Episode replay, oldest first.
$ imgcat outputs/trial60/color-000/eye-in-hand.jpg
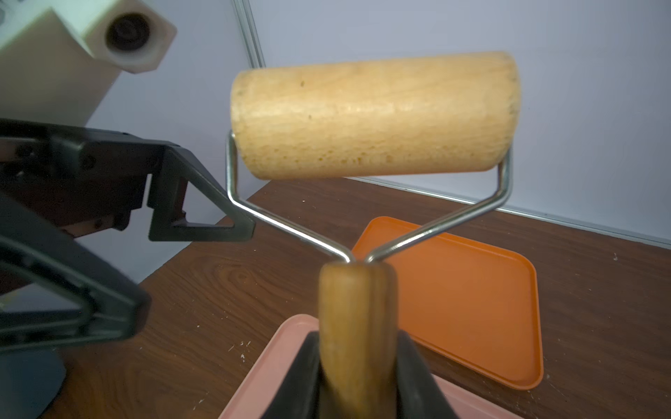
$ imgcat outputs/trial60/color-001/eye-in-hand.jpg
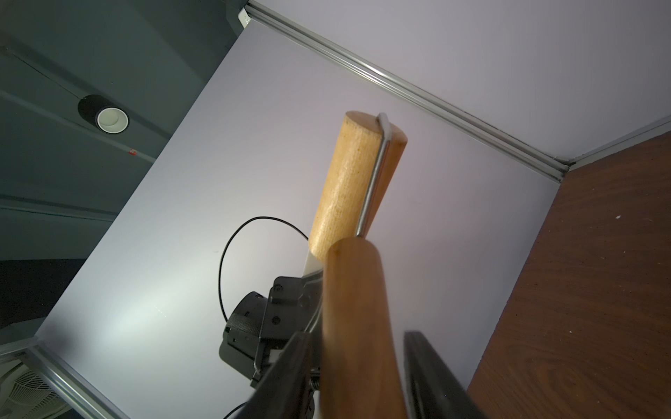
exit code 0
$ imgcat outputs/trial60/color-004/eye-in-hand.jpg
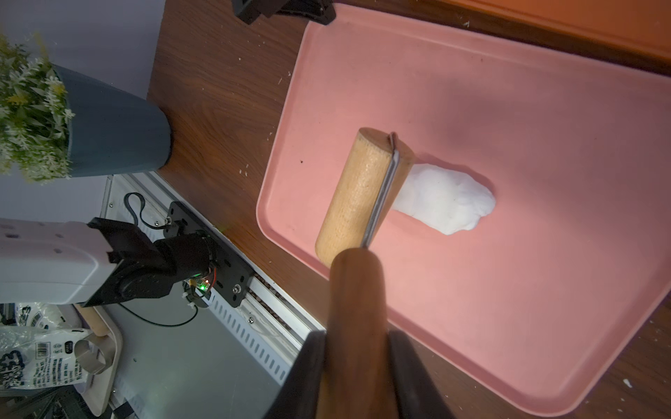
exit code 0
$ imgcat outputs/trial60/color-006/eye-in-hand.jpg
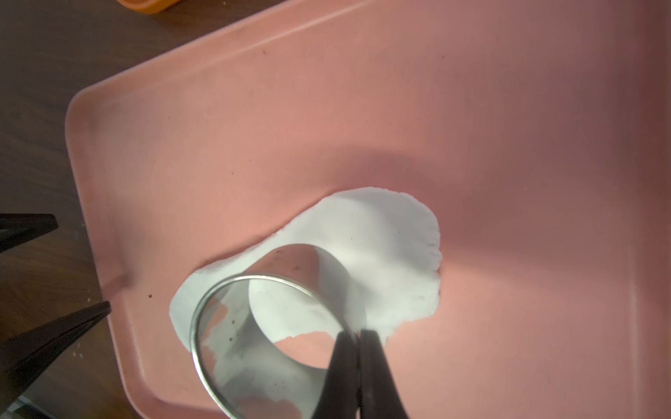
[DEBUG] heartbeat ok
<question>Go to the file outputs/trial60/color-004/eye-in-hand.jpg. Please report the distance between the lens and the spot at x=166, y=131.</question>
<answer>around 407 millimeters</answer>
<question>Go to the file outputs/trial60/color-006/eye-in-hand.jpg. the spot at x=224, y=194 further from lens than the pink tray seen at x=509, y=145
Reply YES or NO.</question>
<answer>YES</answer>
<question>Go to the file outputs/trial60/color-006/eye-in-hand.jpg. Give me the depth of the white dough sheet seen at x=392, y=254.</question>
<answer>around 149 millimeters</answer>
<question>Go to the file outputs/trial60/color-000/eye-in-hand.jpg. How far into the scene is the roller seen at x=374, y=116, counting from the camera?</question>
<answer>around 75 millimeters</answer>
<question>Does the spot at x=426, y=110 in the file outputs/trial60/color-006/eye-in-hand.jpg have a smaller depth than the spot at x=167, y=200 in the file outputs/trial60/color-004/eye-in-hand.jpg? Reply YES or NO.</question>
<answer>YES</answer>
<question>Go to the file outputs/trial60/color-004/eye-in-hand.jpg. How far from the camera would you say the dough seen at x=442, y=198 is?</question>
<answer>around 235 millimeters</answer>
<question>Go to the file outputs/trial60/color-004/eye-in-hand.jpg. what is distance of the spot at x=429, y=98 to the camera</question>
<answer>around 241 millimeters</answer>
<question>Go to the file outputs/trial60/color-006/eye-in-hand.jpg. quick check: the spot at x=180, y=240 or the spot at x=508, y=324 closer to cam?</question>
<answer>the spot at x=508, y=324</answer>
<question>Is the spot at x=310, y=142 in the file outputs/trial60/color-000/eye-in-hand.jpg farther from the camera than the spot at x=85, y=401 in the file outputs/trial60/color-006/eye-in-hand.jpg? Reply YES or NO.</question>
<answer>NO</answer>
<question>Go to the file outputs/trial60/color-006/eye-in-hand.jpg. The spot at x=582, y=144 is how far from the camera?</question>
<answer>around 122 millimeters</answer>
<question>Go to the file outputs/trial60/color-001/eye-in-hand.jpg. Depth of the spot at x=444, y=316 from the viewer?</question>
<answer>around 567 millimeters</answer>
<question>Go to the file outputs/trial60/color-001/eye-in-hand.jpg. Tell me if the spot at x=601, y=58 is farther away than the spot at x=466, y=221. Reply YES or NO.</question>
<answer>NO</answer>
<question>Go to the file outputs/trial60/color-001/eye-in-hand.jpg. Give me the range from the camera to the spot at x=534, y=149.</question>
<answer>around 610 millimeters</answer>
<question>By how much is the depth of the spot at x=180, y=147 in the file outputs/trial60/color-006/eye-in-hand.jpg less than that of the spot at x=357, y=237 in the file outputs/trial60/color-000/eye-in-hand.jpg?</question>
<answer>356 millimeters</answer>
